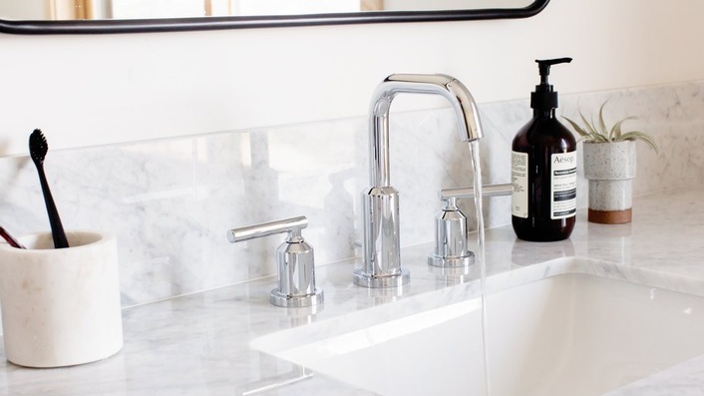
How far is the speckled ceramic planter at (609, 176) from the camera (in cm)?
138.7
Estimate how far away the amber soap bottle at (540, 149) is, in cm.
128.6
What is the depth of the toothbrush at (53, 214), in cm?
92.0
